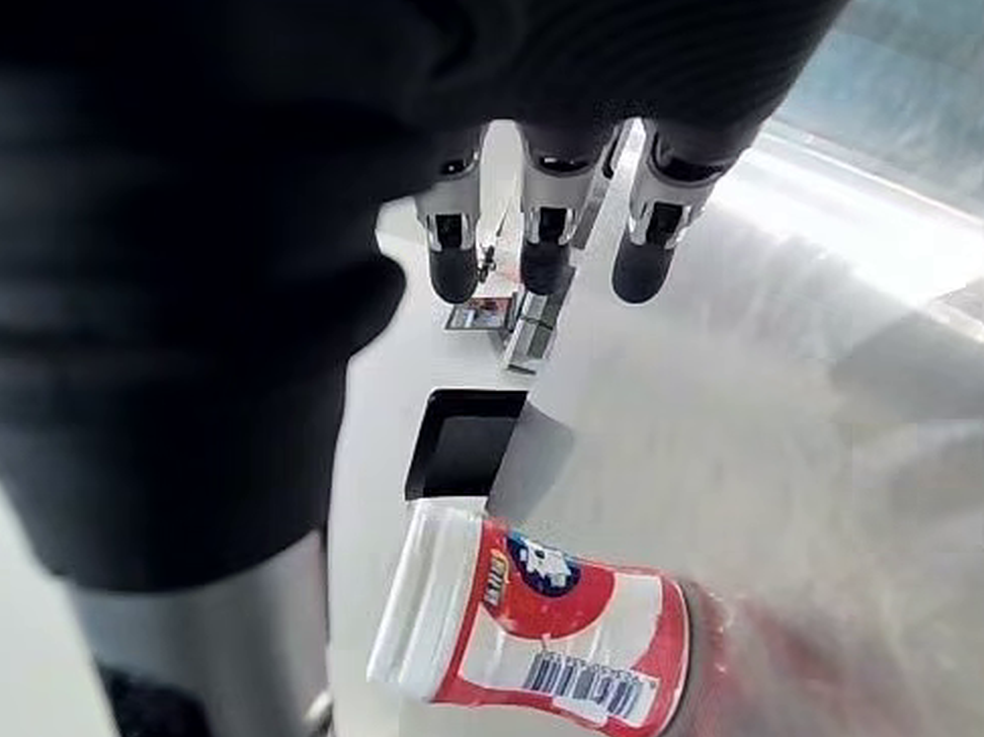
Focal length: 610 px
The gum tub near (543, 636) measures 5.5 centimeters across.
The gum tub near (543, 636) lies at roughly 20.6 centimeters from the camera.
